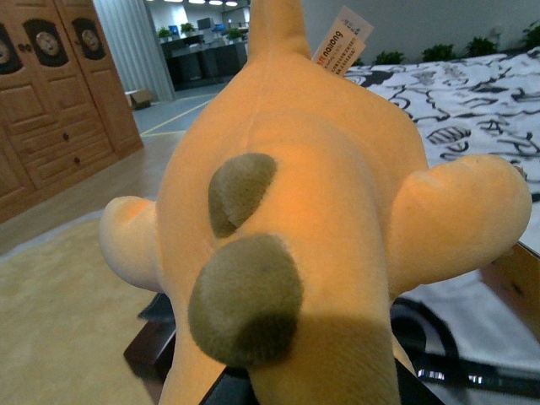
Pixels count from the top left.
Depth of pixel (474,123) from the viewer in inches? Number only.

25.9

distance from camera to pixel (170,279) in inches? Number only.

4.7

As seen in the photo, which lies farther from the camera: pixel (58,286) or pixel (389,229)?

pixel (58,286)

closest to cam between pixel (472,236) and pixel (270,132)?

pixel (270,132)

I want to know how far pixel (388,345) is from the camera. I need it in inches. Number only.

2.5

